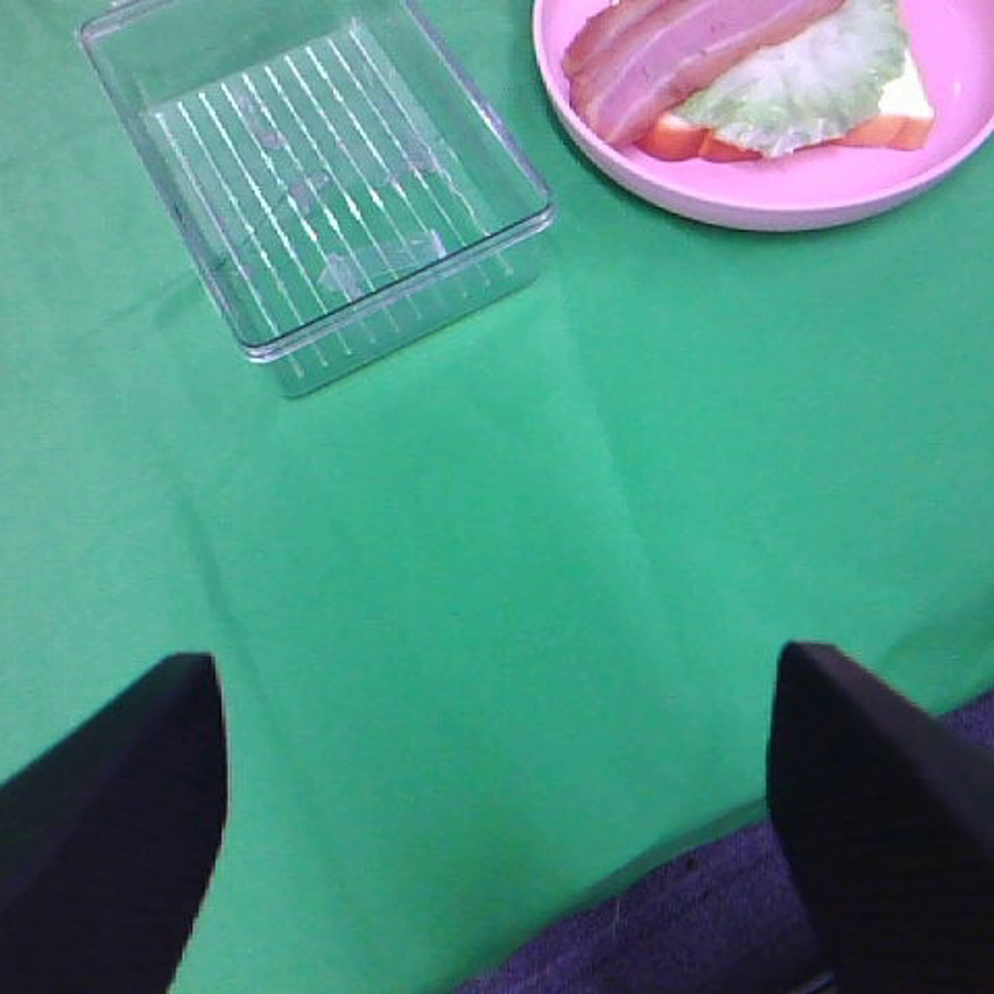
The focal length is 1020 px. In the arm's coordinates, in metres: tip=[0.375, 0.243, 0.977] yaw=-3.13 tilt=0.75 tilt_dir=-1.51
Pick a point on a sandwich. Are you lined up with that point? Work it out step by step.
Sandwich: pixel (719, 81)
Going straight down, the gripper lands at: (506, 814)
Gap right in the picture: about 0.090 m
Gap up in the picture: about 0.295 m
Picture right, in the arm's axes = (cos(yaw), sin(yaw)) = (cos(-3.13), sin(-3.13)) = (-1.000, -0.012)
Picture up, in the arm's axes = (-sin(yaw), cos(yaw)) = (0.012, -1.000)
Move = gap right * picture right + gap up * picture up = 0.090 * (-1.000, -0.012) + 0.295 * (0.012, -1.000) = (-0.086, -0.296) m
New position = tip + move = (0.375, 0.243) + (-0.086, -0.296) = (0.289, -0.053) m
Distance to move = sqrt((-0.086)^2 + (-0.296)^2) = 0.308 m
Lined up (within 0.02 m)? 0.308 >= 0.02, so no
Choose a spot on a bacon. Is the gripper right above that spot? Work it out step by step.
Bacon: pixel (674, 50)
Going straight down, the gripper lands at: (506, 814)
Gap right in the picture: about 0.072 m
Gap up in the picture: about 0.309 m
Picture right, in the arm's axes = (cos(yaw), sin(yaw)) = (cos(-3.13), sin(-3.13)) = (-1.000, -0.012)
Picture up, in the arm's axes = (-sin(yaw), cos(yaw)) = (0.012, -1.000)
Move = gap right * picture right + gap up * picture up = 0.072 * (-1.000, -0.012) + 0.309 * (0.012, -1.000) = (-0.068, -0.310) m
New position = tip + move = (0.375, 0.243) + (-0.068, -0.310) = (0.307, -0.067) m
Distance to move = sqrt((-0.068)^2 + (-0.310)^2) = 0.317 m
Lined up (within 0.02 m)? 0.317 >= 0.02, so no
